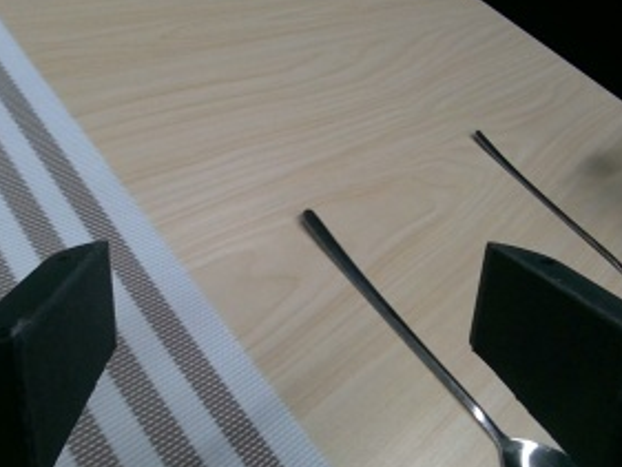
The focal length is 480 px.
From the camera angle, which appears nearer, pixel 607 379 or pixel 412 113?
pixel 607 379

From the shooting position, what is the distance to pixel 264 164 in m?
0.263

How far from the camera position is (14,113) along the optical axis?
0.719 ft

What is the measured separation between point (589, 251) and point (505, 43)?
0.883 feet

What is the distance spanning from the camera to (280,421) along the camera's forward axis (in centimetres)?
17.9

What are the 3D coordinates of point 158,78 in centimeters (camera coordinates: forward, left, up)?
(27.5, 9.0, 9.2)

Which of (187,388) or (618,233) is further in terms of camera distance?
(618,233)

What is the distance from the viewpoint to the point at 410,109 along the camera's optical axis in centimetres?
35.9

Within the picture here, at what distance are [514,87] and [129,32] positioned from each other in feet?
1.079

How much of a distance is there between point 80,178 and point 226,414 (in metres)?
0.125

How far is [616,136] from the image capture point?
1.489 feet

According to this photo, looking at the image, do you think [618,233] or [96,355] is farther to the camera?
[618,233]

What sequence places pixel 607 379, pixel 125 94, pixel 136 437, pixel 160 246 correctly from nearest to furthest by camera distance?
pixel 607 379 < pixel 136 437 < pixel 160 246 < pixel 125 94

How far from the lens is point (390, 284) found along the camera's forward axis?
0.244 m

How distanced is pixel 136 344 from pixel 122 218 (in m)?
0.061

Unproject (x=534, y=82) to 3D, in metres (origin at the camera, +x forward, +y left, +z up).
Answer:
(0.467, -0.202, 0.138)

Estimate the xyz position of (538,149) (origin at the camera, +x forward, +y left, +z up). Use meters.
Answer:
(0.390, -0.172, 0.064)

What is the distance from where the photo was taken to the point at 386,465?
0.609 ft

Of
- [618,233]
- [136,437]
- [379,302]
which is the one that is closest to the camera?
[136,437]

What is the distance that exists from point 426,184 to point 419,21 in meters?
0.234

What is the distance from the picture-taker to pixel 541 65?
1.633ft

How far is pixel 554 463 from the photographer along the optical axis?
20.6 centimetres

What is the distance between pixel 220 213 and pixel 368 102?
0.161m
